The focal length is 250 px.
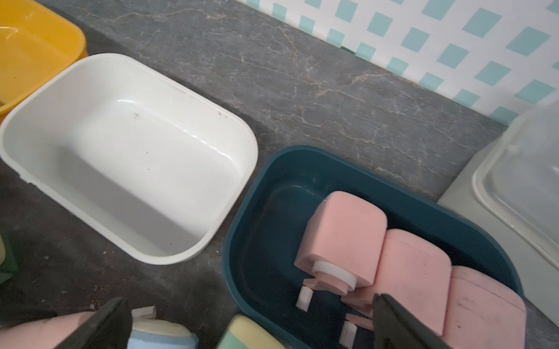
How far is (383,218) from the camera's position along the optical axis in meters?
0.227

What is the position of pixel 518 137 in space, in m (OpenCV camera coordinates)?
(0.244, -0.036, 0.288)

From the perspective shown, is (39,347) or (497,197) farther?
(497,197)

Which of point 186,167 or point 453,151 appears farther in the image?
point 453,151

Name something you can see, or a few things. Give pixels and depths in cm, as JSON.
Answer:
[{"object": "dark blue bin", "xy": [282, 162], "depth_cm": 27.0}]

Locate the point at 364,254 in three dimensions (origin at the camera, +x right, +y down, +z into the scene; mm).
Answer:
(68, 61, 210)

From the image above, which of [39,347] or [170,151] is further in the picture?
[170,151]

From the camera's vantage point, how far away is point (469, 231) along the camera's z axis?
0.260m

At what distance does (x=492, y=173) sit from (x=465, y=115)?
0.624 feet

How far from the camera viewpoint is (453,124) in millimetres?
411

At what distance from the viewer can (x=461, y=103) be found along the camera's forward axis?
0.466m

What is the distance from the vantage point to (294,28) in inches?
17.95

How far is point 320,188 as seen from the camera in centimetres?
30.5

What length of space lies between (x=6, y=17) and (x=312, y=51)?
480mm

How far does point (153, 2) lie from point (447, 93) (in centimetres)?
54.4

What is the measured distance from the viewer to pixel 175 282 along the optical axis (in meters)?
0.241

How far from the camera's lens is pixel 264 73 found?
15.52 inches

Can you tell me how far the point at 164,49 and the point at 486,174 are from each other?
450mm
